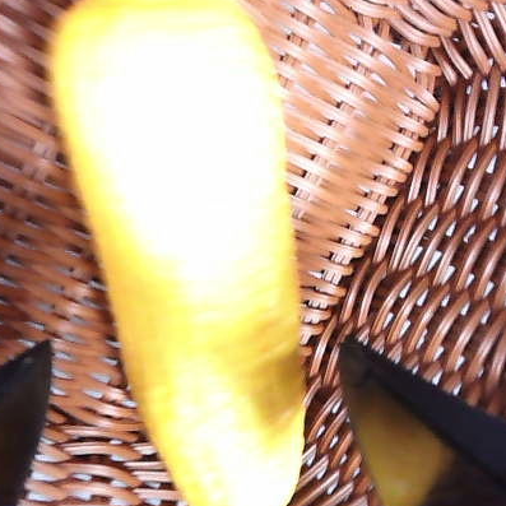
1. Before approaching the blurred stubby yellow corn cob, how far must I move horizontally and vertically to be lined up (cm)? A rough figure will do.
0 centimetres left; 2 centimetres up
